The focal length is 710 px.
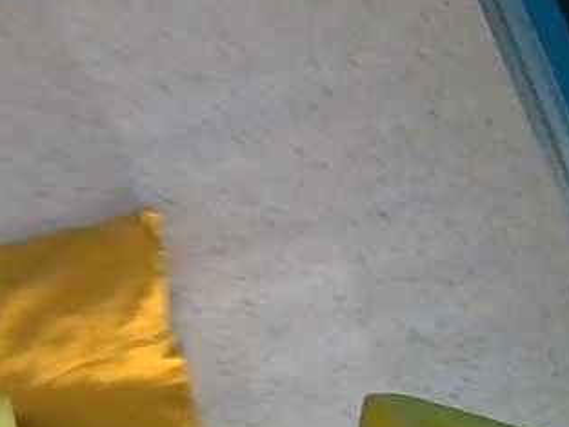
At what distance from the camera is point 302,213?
0.464m

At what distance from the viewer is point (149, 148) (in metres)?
0.465

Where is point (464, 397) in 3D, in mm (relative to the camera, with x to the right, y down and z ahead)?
(104, 108, 449)

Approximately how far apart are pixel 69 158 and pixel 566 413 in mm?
341

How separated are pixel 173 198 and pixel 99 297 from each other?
84 mm

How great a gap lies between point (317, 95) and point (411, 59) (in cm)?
7.0

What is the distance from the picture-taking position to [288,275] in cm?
45.5

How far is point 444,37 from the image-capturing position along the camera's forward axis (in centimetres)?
50.1

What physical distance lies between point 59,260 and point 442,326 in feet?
0.780

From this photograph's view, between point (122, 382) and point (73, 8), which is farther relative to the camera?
point (73, 8)

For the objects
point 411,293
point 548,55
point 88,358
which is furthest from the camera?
point 548,55

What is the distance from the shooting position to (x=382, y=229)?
46.7 centimetres

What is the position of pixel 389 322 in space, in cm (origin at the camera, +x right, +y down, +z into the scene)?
(6.3, 6.6, 45.5)

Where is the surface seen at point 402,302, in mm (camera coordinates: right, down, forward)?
(71, 54, 458)

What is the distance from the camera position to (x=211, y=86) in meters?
0.478

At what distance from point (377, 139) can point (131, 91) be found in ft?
0.547

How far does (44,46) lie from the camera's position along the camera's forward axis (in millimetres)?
474

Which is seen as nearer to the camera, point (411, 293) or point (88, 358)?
point (88, 358)

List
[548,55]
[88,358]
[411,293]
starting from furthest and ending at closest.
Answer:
[548,55]
[411,293]
[88,358]

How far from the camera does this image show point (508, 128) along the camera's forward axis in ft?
1.606

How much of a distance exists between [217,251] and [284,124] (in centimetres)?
9.6

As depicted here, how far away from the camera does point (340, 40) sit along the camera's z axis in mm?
494
